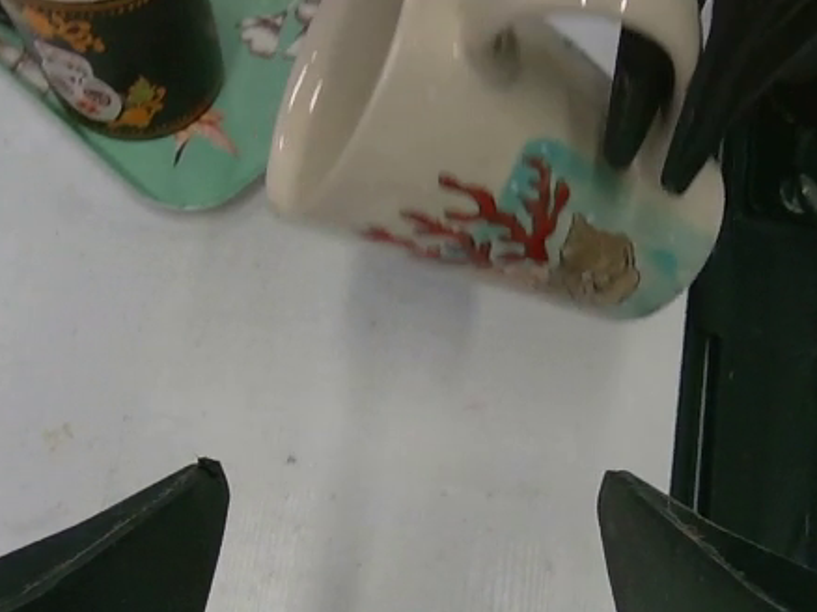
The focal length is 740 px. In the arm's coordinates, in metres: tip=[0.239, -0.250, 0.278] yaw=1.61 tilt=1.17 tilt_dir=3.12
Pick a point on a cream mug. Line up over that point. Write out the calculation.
Cream mug: at (439, 129)
Going straight down, the gripper lands at: (366, 563)
Offset right in the image ≈ 0.008 m
Offset up in the image ≈ 0.096 m
Image right, in the arm's axes = (cos(yaw), sin(yaw)) = (cos(1.61), sin(1.61)) = (-0.039, 0.999)
Image up, in the arm's axes = (-sin(yaw), cos(yaw)) = (-0.999, -0.039)
Move = offset right × image right + offset up × image up = 0.008 × (-0.039, 0.999) + 0.096 × (-0.999, -0.039) = (-0.096, 0.004) m
New position = tip + move = (0.239, -0.250) + (-0.096, 0.004) = (0.143, -0.246) m
Distance to move = √((-0.096)² + 0.004²) = 0.096 m
Lined up before the move (within 0.02 m)? 0.096 ≥ 0.02, so no
